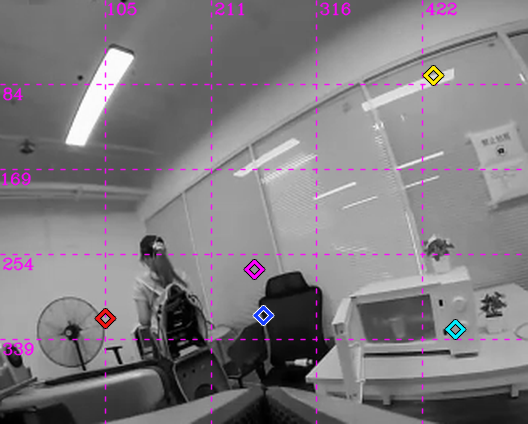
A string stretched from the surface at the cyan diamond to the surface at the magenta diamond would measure 1.84 m.
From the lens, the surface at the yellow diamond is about 1.49 m away.
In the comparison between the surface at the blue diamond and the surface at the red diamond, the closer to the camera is the surface at the blue diamond.
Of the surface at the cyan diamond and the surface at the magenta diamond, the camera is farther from the surface at the magenta diamond.
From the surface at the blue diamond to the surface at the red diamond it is 2.39 m.
